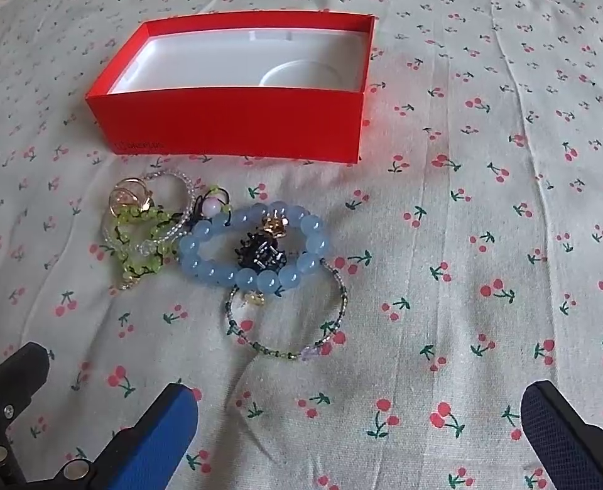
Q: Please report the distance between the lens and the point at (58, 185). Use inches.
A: 9.4 inches.
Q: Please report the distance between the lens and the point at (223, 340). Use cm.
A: 18.1 centimeters.
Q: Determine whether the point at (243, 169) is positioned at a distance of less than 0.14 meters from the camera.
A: Nope.
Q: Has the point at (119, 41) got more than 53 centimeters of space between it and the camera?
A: Nope.
